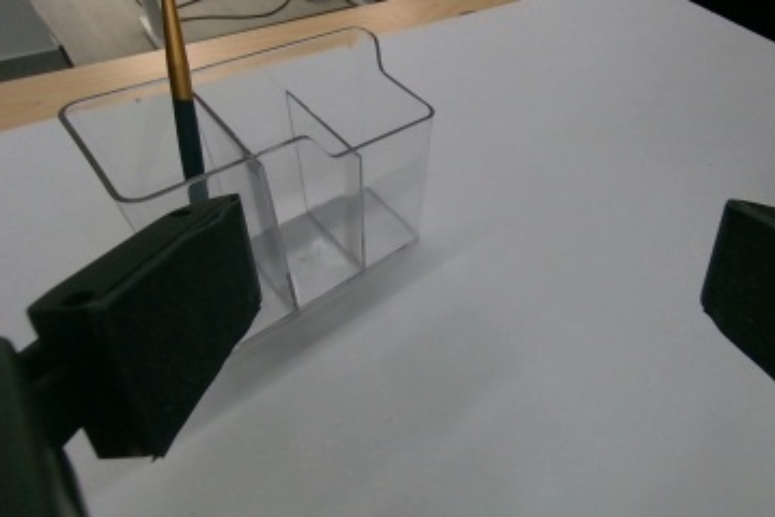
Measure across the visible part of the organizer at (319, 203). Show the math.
Physical size ≈ 11.3 cm
Opposite edges: (216, 65), (348, 280)
Size in the image = √((348 − 216)² + (280 − 65)²) = 252 px
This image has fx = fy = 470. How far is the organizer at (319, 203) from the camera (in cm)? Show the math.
Distance from the camera = focal length × physical size / size in the image = 470 × 11.3 / 252 = 21.1 cm
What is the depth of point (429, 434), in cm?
20.5
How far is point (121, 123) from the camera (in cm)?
17.5
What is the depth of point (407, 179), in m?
0.226
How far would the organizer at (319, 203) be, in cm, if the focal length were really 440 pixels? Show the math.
Distance from the camera = focal length × physical size / size in the image = 440 × 11.3 / 252 = 19.7 cm
